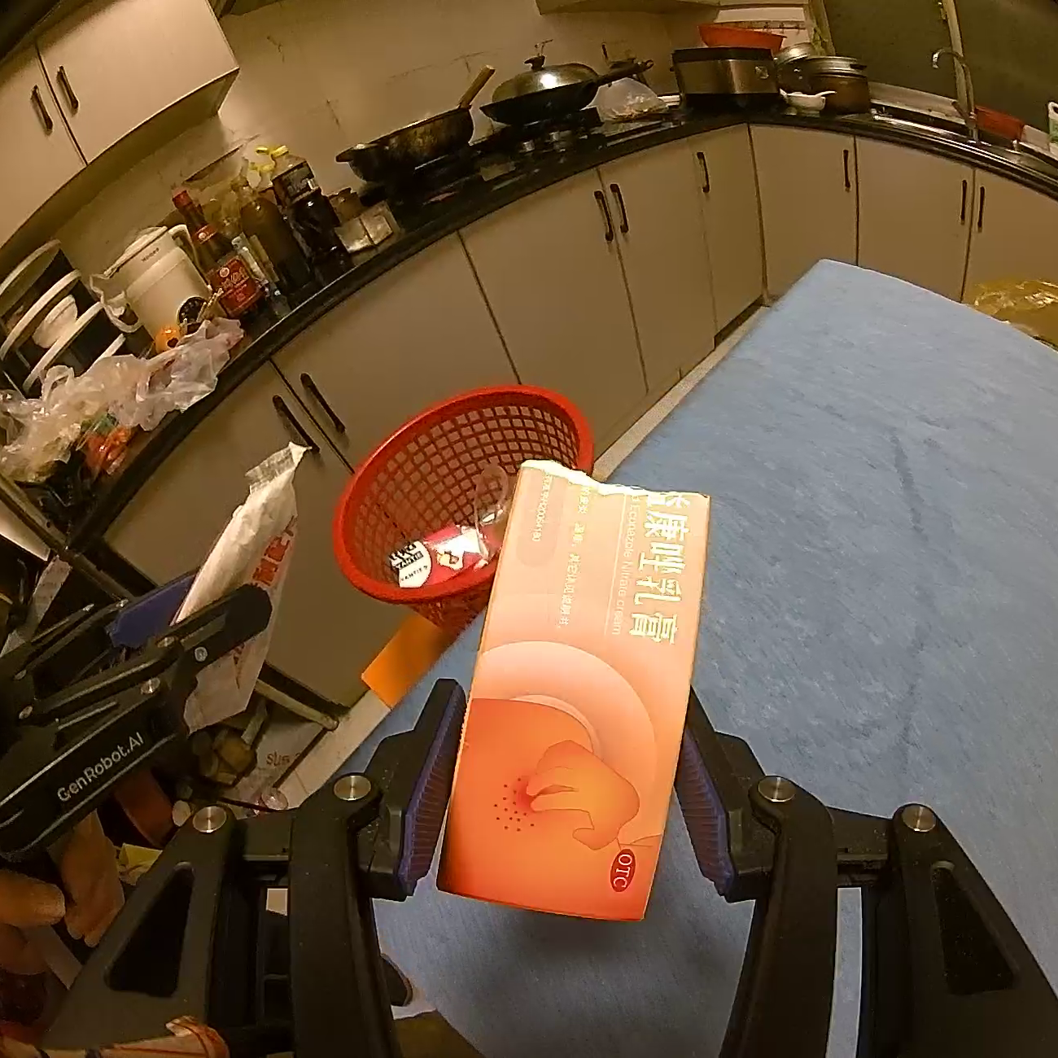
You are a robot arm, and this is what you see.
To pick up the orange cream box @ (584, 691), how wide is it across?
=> approx. 1.8 inches
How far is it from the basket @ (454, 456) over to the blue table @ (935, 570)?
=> approx. 15.5 inches
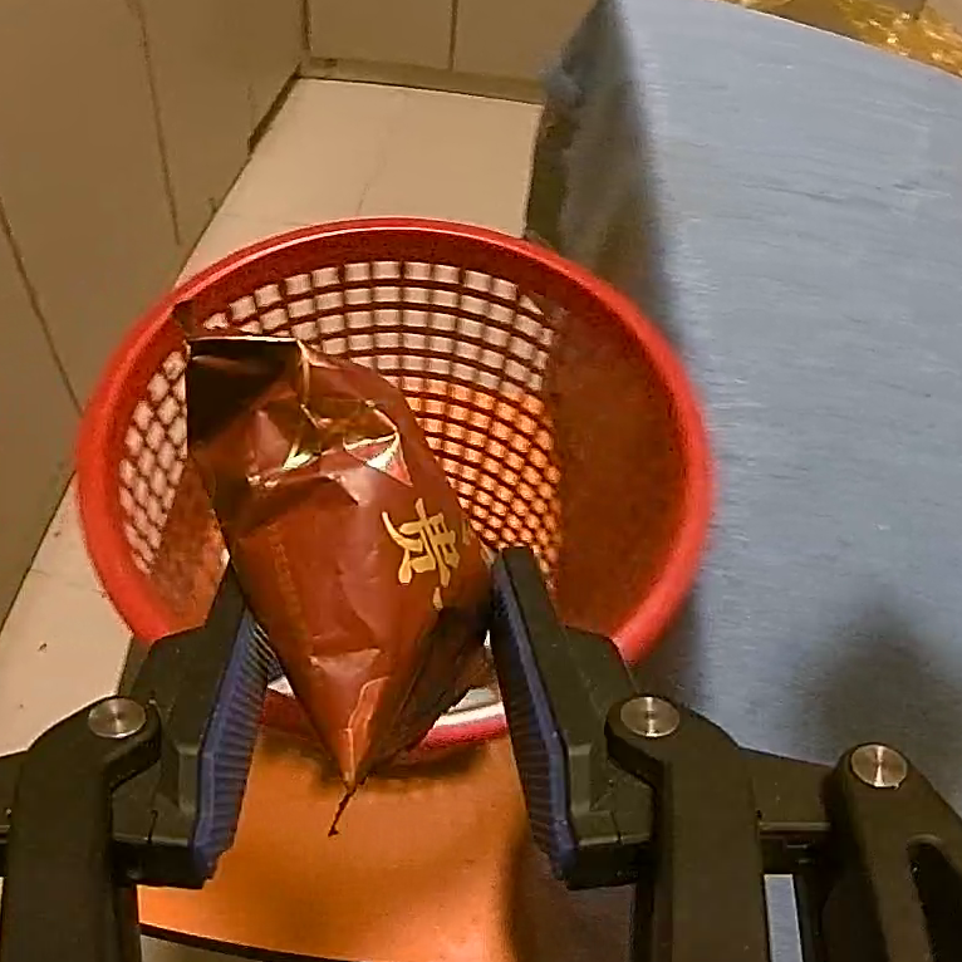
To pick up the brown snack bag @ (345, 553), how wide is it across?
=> approx. 1.3 inches
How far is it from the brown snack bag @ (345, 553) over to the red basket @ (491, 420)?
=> approx. 9.9 inches
